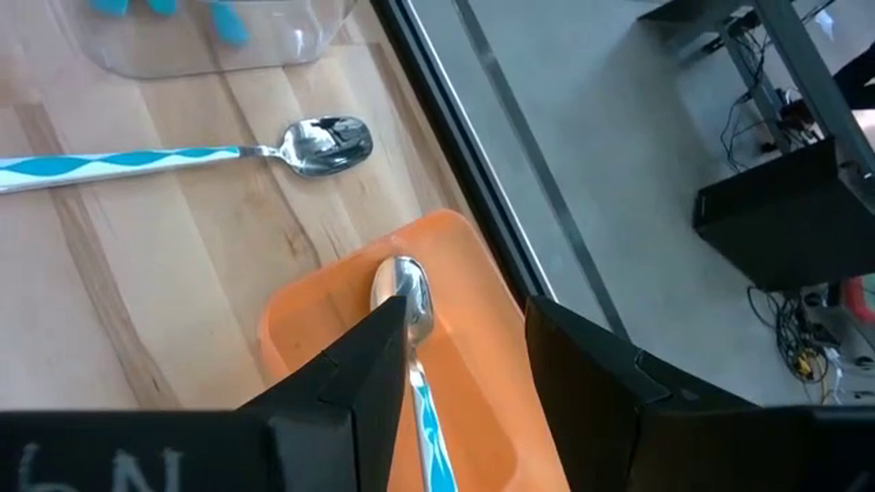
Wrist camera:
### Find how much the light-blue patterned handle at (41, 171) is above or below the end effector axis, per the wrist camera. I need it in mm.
up by 14 mm

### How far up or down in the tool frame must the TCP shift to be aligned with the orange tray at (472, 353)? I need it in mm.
down by 116 mm

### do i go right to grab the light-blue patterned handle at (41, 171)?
no

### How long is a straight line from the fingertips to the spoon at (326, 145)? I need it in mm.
201 mm

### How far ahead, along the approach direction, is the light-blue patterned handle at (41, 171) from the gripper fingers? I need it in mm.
111 mm

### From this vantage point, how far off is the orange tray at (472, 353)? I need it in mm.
292 mm

